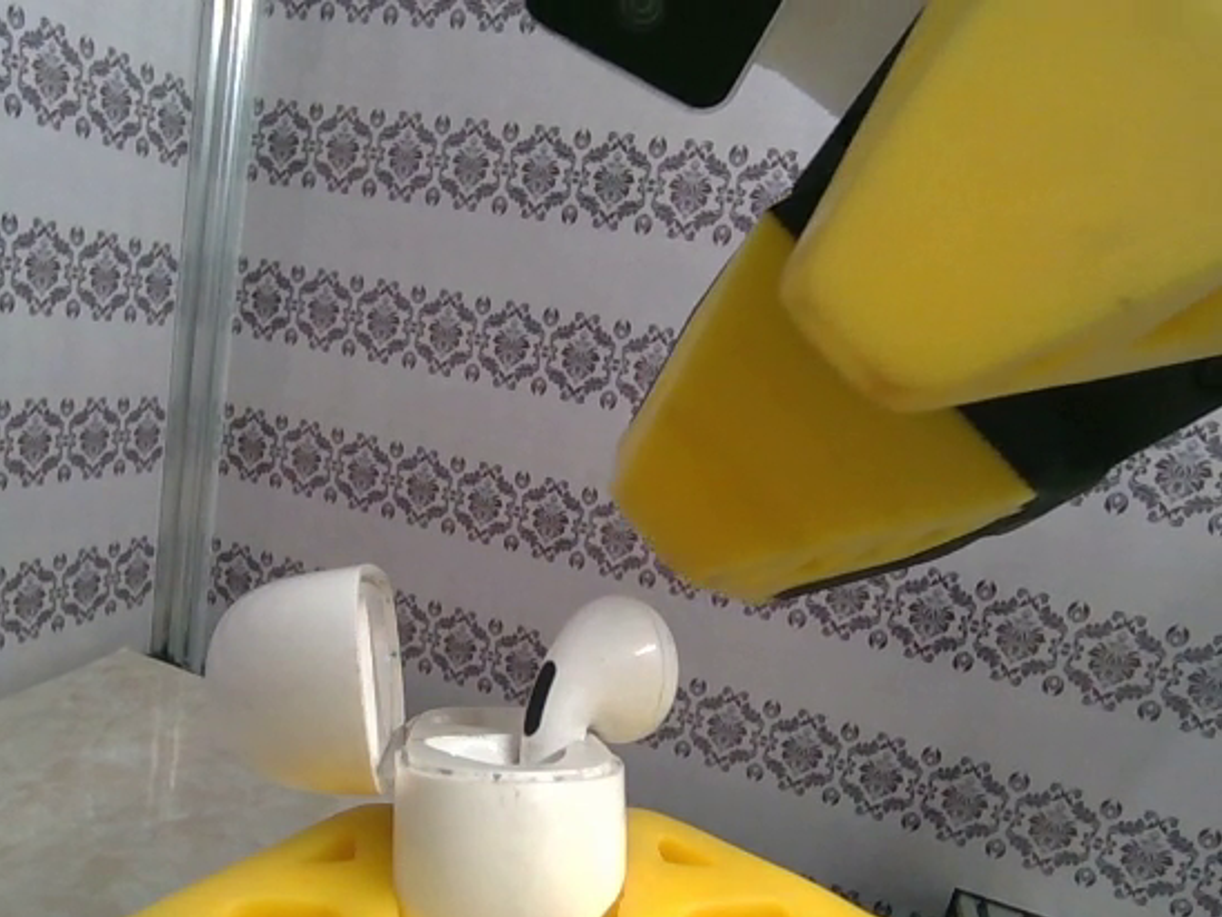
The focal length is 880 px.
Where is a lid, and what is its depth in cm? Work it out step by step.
Pixel: (302, 663)
Edge pixels: (295, 576), (314, 791)
Span in pixels = √((314 - 295)² + (791 - 576)²) = 216 px
True span ≈ 1.9 cm
Depth = focal length × true span / span in pixels = 880 × 1.9 / 216 = 7.7 cm
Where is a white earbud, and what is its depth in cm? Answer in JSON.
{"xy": [605, 681], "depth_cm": 8.6}
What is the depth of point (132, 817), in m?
0.580
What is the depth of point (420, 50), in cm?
70.3
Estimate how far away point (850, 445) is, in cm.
11.2
